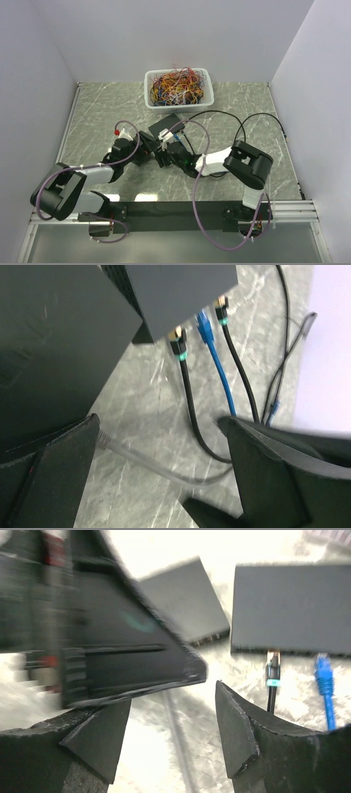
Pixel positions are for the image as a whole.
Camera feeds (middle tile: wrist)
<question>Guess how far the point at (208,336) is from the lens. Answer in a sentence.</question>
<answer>The point at (208,336) appears at a camera distance of 9.7 inches.</answer>
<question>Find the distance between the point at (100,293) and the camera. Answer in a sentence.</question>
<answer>The camera sees the point at (100,293) at a depth of 5.4 inches.</answer>
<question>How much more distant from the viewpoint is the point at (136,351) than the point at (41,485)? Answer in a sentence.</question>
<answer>The additional distance from the camera to the point at (136,351), beyond the point at (41,485), is 4.4 inches.</answer>
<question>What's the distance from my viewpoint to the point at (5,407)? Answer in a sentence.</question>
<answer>The point at (5,407) lies at roughly 4.2 inches from the camera.</answer>
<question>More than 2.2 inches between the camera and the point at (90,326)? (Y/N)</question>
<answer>Y</answer>
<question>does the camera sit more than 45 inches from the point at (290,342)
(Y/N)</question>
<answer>N</answer>
